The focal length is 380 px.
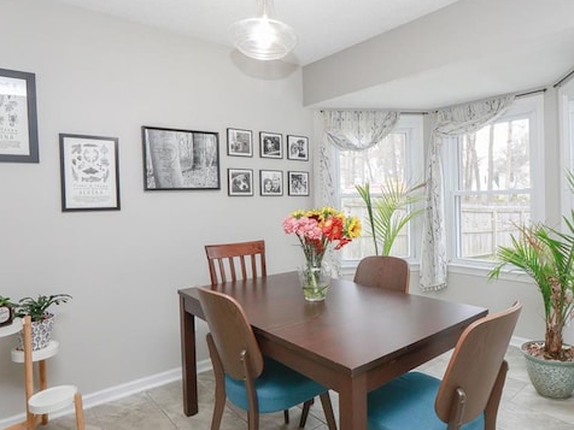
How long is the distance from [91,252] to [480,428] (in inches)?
96.6

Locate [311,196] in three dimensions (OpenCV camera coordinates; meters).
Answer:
(0.26, -0.18, 3.78)

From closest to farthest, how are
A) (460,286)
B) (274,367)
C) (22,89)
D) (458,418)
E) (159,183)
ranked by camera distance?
(458,418), (274,367), (22,89), (159,183), (460,286)

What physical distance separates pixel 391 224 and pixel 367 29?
1860 mm

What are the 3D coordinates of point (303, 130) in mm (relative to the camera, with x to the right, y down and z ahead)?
(168, -833, 3706)

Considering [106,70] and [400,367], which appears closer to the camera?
[400,367]

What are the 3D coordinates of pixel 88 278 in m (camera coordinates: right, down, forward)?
(-1.32, 0.42, 2.65)

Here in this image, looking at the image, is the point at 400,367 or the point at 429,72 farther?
the point at 429,72

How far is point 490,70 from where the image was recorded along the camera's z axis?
254 centimetres

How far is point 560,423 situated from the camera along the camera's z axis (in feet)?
7.00

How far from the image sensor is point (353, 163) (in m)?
3.97

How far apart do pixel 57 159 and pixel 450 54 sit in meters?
2.67

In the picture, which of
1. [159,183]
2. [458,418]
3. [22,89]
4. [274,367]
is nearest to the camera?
[458,418]

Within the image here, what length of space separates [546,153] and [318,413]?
8.78 ft

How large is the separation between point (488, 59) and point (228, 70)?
2013mm

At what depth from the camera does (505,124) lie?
10.9ft

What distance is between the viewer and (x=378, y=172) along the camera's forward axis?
397cm

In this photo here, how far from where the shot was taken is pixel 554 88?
288 centimetres

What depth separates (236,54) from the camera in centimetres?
326

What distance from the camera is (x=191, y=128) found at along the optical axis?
120 inches

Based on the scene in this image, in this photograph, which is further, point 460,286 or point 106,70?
point 460,286

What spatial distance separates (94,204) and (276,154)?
156 cm

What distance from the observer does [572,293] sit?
2.37 meters
